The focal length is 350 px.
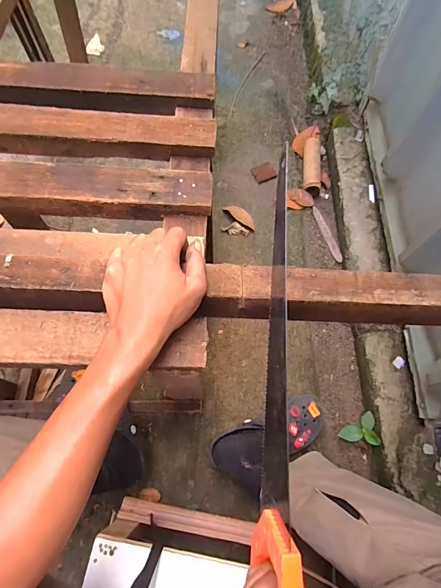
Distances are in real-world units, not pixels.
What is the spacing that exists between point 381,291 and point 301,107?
1048 mm

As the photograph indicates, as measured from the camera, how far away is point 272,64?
1.26 meters

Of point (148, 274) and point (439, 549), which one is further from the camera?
point (439, 549)

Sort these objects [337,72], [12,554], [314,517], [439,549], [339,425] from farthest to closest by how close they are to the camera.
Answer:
[337,72]
[339,425]
[314,517]
[439,549]
[12,554]

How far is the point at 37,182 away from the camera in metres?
0.46

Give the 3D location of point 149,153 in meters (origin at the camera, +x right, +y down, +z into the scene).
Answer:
(-0.106, -0.208, 0.516)

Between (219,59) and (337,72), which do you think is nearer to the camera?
(337,72)

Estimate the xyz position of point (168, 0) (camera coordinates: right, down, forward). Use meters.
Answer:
(-0.201, -1.139, 1.348)

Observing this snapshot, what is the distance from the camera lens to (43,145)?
1.661ft

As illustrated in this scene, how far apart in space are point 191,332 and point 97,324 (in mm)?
105

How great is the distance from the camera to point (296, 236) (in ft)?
3.16

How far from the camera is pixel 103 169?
1.559 feet

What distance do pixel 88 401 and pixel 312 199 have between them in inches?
34.66

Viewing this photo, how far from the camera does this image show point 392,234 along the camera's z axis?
84.0 centimetres

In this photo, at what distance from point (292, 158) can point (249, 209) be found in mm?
236

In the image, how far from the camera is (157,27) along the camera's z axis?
4.232 ft

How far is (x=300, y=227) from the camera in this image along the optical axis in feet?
3.21

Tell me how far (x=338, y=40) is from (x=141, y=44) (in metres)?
0.69

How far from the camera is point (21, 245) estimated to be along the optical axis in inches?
16.51

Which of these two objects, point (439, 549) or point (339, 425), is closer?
point (439, 549)

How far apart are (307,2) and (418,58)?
82.8cm

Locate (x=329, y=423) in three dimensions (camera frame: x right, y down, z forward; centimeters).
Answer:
(24.7, 29.2, 78.6)

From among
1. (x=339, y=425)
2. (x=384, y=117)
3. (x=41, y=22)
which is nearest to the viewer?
(x=339, y=425)
